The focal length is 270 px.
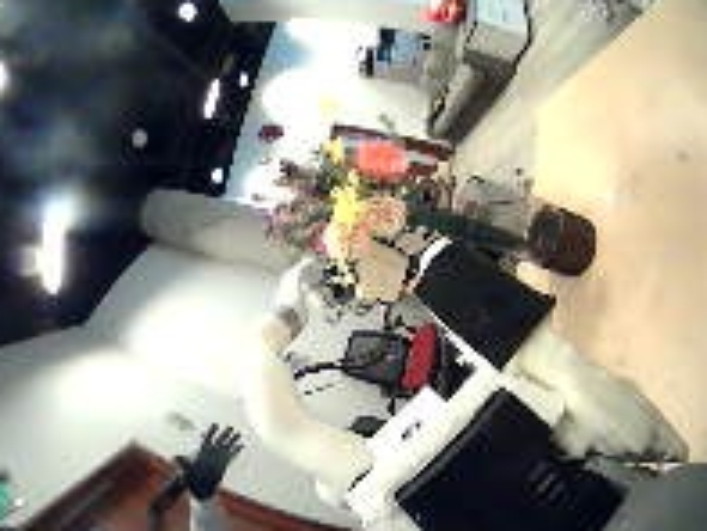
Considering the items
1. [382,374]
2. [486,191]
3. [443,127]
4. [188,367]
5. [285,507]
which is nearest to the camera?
[486,191]

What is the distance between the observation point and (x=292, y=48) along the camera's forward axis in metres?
3.923

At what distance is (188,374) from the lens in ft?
5.562

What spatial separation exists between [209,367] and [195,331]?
409mm

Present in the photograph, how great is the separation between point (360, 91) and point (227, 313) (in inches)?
158.44

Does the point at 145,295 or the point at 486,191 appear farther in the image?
the point at 145,295

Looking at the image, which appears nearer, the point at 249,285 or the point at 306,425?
the point at 306,425

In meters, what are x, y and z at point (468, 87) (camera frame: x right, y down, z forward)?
(1.393, -2.038, 2.718)

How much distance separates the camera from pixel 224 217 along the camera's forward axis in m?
2.611

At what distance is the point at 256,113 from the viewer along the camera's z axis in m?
3.980

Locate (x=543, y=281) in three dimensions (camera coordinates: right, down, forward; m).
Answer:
(0.429, 0.033, 0.547)

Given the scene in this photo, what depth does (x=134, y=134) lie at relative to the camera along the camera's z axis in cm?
215.3

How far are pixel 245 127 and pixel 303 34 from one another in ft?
6.915

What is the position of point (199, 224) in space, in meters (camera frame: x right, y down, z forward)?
(-1.628, -0.456, 2.569)

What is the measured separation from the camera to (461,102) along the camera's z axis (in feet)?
9.797

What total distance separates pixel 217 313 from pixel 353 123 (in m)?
3.555

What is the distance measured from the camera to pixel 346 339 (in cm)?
248.2

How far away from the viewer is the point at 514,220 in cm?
41.1

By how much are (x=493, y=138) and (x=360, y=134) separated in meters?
2.165

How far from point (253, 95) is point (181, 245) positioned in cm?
300.2

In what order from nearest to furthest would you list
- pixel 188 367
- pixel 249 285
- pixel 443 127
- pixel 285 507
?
pixel 285 507 < pixel 188 367 < pixel 249 285 < pixel 443 127

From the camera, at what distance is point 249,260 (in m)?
2.761

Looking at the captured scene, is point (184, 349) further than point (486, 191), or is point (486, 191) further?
point (184, 349)
